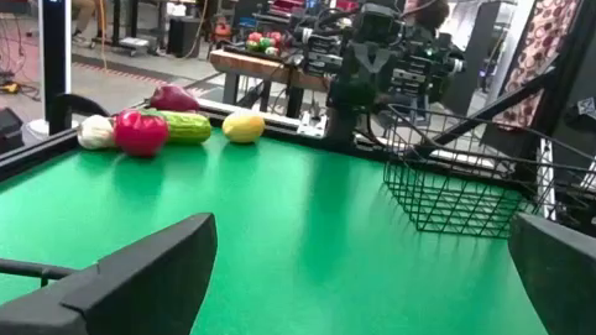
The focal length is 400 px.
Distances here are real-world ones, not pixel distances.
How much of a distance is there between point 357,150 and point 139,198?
406 mm

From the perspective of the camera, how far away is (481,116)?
2.311ft

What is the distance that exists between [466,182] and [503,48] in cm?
403.6

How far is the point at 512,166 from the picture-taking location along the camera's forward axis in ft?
2.45

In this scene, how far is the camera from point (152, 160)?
578 mm

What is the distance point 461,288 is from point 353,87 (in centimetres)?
40.2

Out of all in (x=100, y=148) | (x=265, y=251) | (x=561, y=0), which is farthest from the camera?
(x=561, y=0)

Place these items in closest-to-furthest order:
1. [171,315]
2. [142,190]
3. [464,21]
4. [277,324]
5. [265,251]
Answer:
1. [171,315]
2. [277,324]
3. [265,251]
4. [142,190]
5. [464,21]

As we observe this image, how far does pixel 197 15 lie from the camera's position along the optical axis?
18.092ft

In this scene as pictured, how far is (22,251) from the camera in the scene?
0.36m

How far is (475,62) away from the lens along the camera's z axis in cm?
408.9

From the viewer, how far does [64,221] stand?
0.41m

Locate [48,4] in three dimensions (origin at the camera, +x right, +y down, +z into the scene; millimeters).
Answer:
(-1458, -961, 2454)

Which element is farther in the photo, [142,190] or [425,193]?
[425,193]

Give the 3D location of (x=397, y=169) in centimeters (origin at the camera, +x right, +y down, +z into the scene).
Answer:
(18.0, 0.4, 71.1)

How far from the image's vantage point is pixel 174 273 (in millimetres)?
87

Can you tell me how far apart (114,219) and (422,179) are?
0.48m

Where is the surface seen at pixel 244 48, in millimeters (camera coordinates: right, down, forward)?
(-255, -573, 1952)

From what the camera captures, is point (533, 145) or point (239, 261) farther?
point (533, 145)

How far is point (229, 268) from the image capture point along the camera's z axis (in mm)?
384

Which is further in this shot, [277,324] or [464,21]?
[464,21]

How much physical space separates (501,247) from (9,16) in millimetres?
5532

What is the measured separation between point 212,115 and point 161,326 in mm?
723
